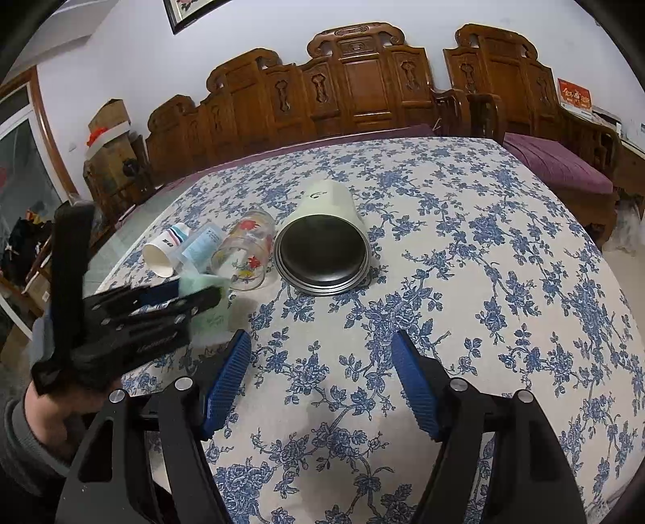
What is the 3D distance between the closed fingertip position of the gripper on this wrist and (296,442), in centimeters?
9.8

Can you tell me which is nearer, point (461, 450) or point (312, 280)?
point (461, 450)

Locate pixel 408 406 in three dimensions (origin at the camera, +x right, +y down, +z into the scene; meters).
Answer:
(0.064, 0.099, 0.157)

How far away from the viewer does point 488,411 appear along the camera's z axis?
6.2cm

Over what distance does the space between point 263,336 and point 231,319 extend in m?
0.053

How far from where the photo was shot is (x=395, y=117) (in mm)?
1063

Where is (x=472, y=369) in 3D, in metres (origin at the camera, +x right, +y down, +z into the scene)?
(0.120, 0.078, 0.161)

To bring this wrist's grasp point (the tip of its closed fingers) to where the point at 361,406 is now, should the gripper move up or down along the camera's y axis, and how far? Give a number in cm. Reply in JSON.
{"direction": "down", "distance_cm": 6.5}

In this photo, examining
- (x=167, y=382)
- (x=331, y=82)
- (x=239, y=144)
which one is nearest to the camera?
(x=167, y=382)

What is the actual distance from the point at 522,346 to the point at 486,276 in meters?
0.087

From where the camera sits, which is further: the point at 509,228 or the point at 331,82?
the point at 331,82

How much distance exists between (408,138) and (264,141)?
3.379 ft

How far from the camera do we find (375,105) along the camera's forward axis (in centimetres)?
106.0

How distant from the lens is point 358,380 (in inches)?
7.22

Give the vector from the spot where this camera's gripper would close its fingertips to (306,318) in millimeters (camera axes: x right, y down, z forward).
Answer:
(-16, 9, 113)

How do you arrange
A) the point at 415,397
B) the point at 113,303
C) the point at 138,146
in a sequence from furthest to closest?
the point at 138,146, the point at 113,303, the point at 415,397

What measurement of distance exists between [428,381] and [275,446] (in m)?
0.142

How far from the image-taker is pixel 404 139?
1.957 feet

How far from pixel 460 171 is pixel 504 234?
0.206 meters

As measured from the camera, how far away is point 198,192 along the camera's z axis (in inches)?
26.94

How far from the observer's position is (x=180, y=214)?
1.901 feet

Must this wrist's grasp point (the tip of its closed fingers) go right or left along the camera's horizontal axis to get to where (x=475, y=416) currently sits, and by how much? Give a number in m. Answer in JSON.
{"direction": "right", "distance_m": 0.048}

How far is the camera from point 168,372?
0.740 ft

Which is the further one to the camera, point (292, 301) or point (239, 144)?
point (239, 144)

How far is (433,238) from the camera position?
0.922 ft

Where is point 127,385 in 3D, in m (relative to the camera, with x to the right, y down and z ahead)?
(-0.245, 0.144, 0.217)

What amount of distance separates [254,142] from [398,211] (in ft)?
4.398
